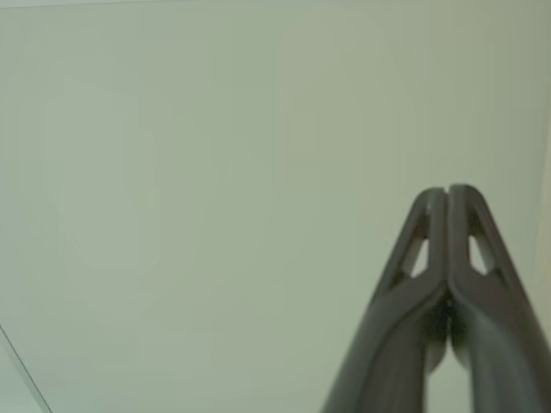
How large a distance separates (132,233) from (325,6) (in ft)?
1.60

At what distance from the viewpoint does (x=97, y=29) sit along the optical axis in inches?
31.72

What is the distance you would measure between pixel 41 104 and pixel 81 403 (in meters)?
0.65

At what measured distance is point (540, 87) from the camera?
74.4 cm

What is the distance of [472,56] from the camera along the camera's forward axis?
73.8 centimetres

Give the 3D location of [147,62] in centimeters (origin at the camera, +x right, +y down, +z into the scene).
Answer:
(-16.7, -19.6, 82.1)

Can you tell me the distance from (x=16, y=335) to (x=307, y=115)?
0.69 meters

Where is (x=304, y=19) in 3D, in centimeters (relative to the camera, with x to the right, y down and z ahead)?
(3.7, -24.7, 75.2)

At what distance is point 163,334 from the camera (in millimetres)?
1125

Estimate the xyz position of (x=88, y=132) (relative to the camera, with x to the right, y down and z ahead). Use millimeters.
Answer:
(-259, -108, 902)

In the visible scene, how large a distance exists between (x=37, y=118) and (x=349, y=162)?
44.4 centimetres

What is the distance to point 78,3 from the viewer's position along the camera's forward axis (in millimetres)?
791

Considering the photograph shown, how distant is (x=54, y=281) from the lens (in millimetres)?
1081

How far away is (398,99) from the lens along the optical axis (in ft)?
2.60

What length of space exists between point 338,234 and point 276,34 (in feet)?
1.12

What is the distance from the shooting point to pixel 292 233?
0.96m

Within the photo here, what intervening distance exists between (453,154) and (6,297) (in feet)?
2.62

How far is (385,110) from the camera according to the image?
80.8cm
